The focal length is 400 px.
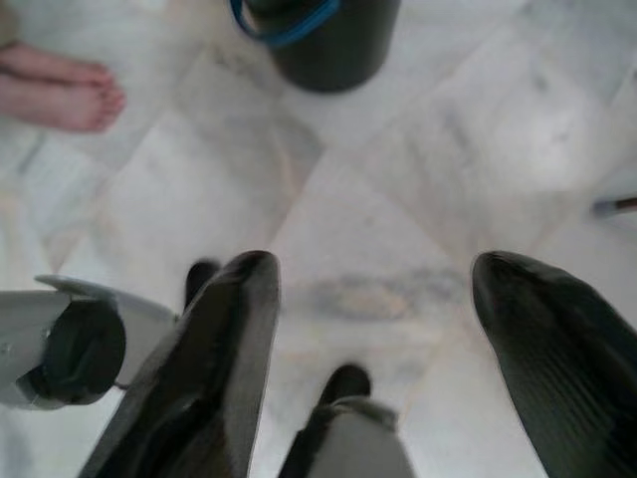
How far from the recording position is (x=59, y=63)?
824 millimetres

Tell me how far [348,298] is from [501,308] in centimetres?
62.4

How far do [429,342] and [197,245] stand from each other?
44.4cm

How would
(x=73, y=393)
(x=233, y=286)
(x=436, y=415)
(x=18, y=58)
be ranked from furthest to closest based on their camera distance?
(x=18, y=58) → (x=436, y=415) → (x=73, y=393) → (x=233, y=286)

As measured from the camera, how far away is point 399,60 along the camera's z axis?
0.776 meters

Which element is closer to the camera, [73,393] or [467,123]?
[73,393]

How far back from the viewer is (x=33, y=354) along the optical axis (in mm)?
303

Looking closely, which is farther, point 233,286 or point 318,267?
point 318,267

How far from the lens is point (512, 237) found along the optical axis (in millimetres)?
706

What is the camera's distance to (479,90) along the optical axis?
0.755m

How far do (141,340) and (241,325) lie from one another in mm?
401

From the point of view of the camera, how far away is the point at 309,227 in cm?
73.3

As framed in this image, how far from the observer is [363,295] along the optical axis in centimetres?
70.1

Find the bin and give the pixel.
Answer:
[318,41]

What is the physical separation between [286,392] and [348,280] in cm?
21.7

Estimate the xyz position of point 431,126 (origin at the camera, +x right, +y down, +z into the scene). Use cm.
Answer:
(21.3, -19.6, 74.9)

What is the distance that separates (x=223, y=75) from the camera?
820mm

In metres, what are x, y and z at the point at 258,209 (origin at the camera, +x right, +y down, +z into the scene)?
(-0.107, -0.043, 0.749)
